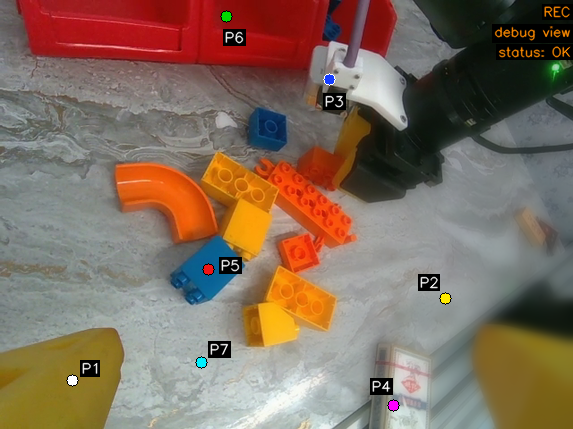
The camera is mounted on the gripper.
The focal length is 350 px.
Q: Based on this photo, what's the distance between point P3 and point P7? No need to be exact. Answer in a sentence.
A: The 3D distance between point P3 and point P7 comes to 0.22m.
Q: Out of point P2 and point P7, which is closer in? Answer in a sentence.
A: Of point P2 and point P7, the lower depth value goes to point P7.
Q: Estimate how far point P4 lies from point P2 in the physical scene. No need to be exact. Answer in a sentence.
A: The estimated distance from point P4 to point P2 is 0.16m.
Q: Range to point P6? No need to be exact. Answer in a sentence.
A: Point P6 sits 0.37m from the camera.
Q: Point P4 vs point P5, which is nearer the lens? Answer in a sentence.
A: Comparing point P4 with point P5, the nearer to the camera is point P5.
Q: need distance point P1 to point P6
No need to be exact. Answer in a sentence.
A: Between point P1 and point P6, the distance is 0.39m.
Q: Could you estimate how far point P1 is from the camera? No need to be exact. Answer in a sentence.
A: Along the camera's viewing axis, point P1 is 0.07m out.
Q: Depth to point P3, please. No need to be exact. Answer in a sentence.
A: The depth at point P3 is 0.24m.
